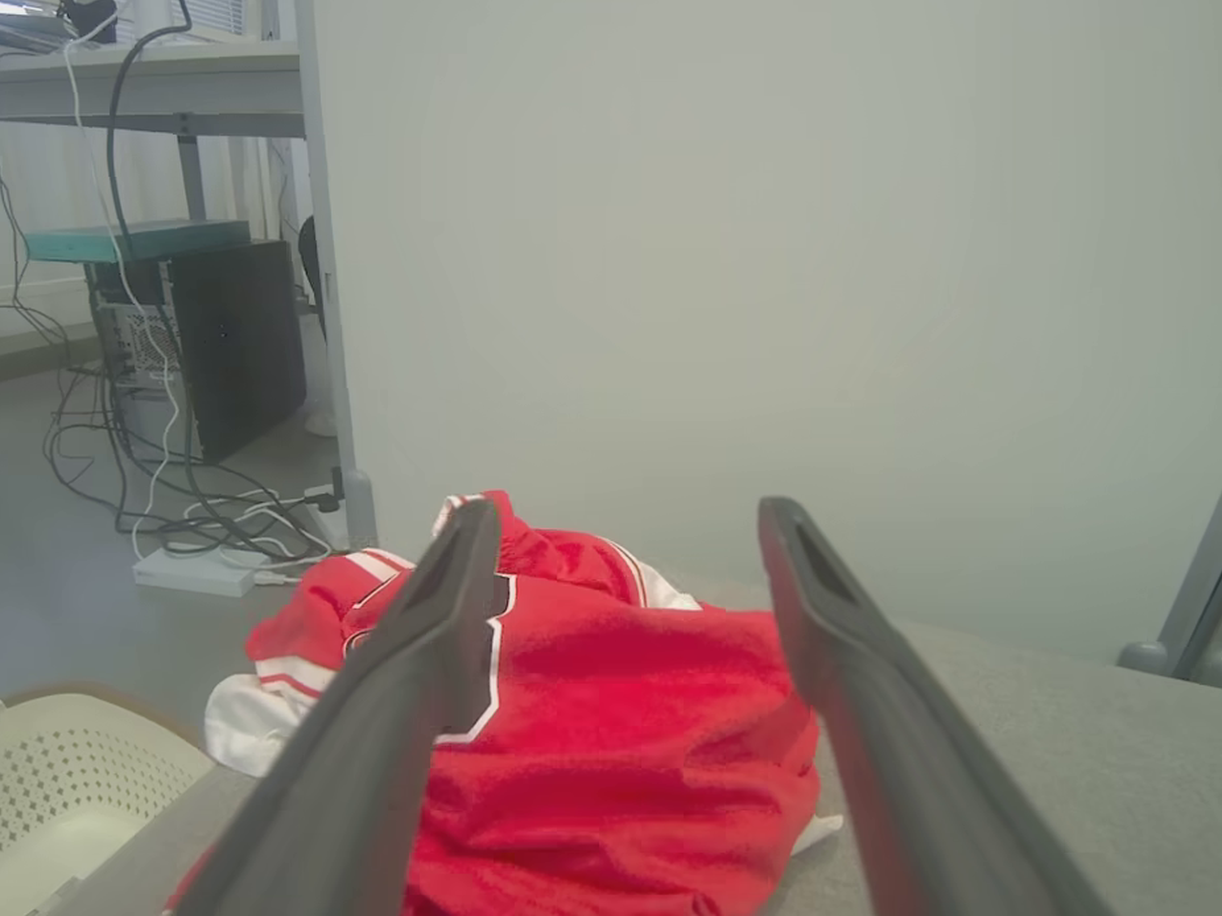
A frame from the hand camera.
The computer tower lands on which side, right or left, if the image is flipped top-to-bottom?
left
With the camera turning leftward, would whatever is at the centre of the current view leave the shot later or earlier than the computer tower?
earlier
